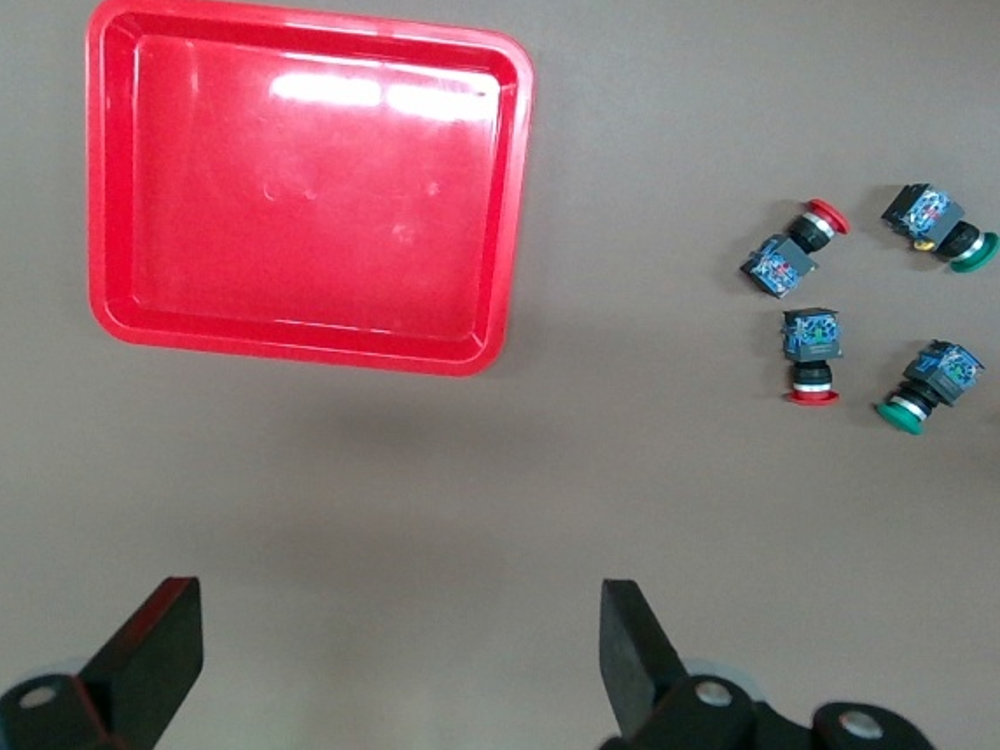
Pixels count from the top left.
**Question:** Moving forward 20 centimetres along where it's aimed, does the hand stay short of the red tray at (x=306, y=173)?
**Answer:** yes

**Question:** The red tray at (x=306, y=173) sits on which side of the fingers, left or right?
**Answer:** Left!

